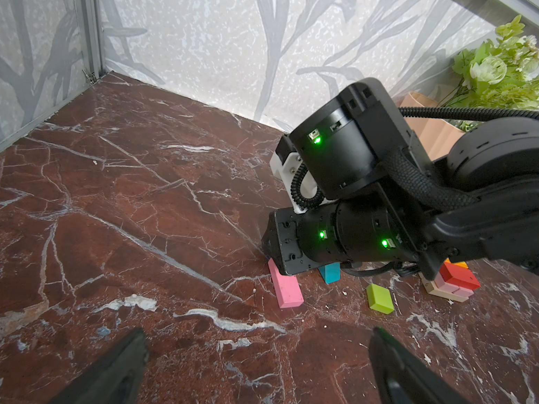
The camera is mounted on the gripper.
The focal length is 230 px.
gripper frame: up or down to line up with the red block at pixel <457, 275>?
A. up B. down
B
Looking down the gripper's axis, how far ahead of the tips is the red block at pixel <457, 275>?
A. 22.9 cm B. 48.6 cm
A
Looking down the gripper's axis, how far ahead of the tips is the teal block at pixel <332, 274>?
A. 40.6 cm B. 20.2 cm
B
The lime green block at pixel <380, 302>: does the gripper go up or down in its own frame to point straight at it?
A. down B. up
A
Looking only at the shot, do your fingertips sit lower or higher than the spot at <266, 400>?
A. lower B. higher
B
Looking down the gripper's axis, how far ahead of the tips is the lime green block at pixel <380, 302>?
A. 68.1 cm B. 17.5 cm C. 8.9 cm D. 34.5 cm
B
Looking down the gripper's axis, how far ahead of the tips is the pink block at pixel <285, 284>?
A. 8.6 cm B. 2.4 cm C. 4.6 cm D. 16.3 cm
D
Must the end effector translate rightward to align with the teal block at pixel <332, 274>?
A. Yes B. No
A
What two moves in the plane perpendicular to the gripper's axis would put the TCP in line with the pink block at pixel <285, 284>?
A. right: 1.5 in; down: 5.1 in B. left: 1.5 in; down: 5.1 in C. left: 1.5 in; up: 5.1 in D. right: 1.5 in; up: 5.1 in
A
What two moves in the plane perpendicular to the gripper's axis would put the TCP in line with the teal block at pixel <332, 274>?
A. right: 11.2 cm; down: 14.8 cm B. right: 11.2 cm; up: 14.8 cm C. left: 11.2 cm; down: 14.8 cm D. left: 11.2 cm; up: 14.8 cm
A
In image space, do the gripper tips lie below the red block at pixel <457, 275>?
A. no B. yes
B
